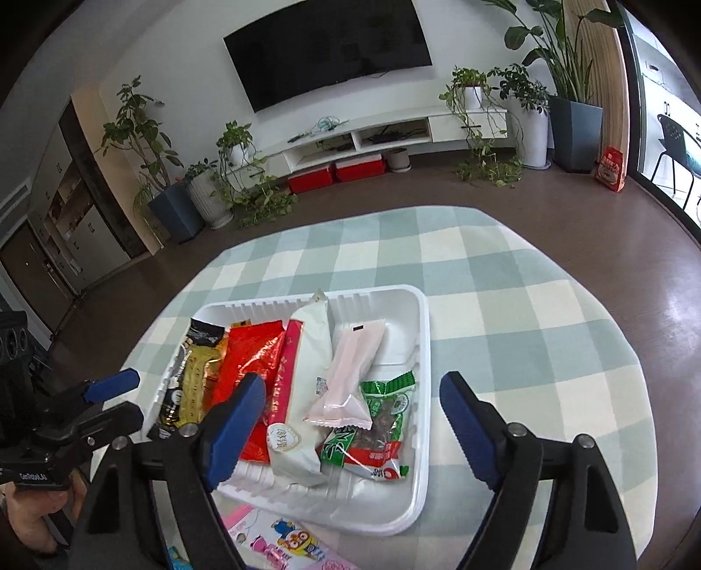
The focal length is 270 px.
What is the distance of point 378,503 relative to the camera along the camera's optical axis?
0.15 meters

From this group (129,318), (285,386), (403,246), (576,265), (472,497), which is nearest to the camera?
(472,497)

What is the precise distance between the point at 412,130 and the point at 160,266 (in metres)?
2.40

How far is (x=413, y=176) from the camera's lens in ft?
5.30

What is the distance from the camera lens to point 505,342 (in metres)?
0.20

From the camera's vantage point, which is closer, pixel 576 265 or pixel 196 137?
pixel 576 265

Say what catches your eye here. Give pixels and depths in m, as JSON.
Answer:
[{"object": "green-and-cream checked tablecloth", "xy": [504, 281], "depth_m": 0.248}, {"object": "white ribbed plastic tray", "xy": [423, 395], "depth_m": 0.168}]

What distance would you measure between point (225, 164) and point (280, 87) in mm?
734

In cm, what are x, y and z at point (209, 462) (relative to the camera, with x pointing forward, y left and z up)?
(5.8, 4.0, -4.4)

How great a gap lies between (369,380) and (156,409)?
237 millimetres

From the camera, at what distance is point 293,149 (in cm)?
167.9

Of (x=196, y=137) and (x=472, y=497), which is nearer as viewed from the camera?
(x=472, y=497)

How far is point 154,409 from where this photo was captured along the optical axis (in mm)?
221

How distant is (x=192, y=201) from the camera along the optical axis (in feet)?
6.06

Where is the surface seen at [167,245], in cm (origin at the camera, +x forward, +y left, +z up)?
(235.0, 198.8, 62.6)

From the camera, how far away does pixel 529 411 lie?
15.9cm

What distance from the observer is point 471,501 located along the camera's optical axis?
13.1 cm

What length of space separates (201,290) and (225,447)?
1.403 feet
